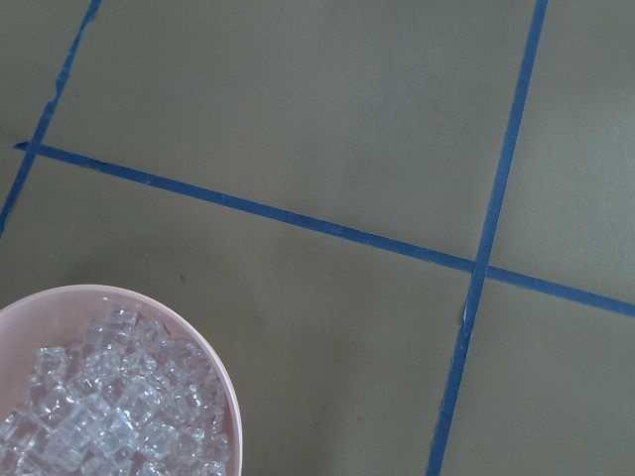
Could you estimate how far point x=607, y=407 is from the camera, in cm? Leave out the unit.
34.9
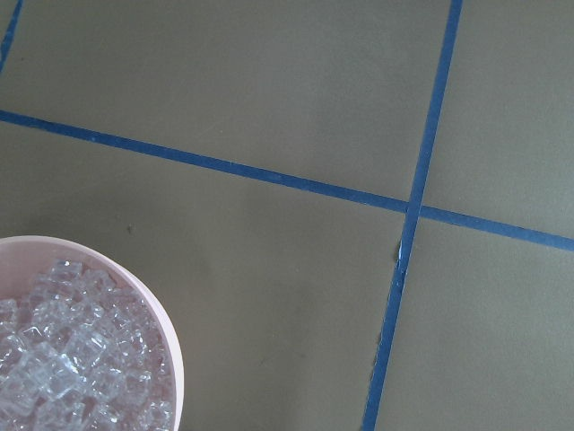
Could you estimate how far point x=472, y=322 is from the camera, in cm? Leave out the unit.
33.5
